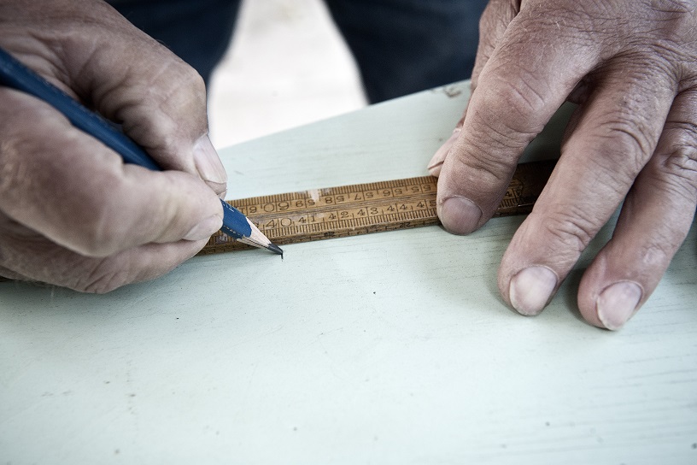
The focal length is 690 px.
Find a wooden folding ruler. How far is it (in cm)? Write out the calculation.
Pixel: (366, 209)
Opposite edges: (199, 253), (545, 181)
Apparent span = √((545 - 199)² + (253 - 181)²) = 353 px
Actual span ≈ 12.3 cm
Distance = focal length · actual span / apparent span = 690 · 12.3 / 353 = 24.0 cm
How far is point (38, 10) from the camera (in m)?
0.195
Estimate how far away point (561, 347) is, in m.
0.197
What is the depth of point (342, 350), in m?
0.200
